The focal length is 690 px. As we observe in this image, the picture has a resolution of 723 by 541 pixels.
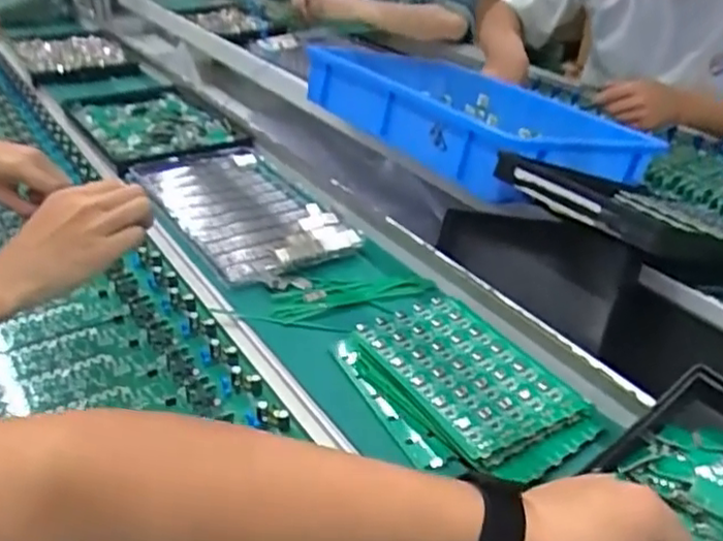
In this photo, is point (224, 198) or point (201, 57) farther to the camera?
point (201, 57)

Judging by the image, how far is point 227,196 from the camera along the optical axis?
84.2 centimetres

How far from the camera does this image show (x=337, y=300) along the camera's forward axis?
674 mm

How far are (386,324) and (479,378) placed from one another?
9.7cm

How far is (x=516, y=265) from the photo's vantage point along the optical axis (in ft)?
2.513

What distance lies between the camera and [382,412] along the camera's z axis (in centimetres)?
55.1

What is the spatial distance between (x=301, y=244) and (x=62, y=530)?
0.492m

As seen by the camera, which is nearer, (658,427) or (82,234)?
(658,427)

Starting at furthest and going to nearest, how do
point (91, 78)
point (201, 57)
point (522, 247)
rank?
point (201, 57)
point (91, 78)
point (522, 247)

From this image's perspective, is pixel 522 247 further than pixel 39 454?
Yes

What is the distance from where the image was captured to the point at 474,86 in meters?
1.107

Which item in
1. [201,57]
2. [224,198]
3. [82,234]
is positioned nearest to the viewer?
[82,234]

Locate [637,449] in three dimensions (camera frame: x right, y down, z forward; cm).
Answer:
(18.2, 11.8, 45.7)

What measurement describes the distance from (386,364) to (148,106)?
742 mm

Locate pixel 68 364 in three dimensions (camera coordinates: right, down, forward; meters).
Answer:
(-0.255, 0.082, 0.603)

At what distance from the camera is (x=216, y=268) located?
71.3 cm

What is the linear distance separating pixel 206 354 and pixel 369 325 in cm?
14.6

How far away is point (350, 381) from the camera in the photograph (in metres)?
0.577

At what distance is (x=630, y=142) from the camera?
0.792 metres

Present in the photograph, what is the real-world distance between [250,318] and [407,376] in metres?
0.177

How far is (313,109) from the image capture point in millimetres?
1138

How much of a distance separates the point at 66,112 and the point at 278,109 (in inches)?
15.18

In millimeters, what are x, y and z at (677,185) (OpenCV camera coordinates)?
(416, -112, 913)
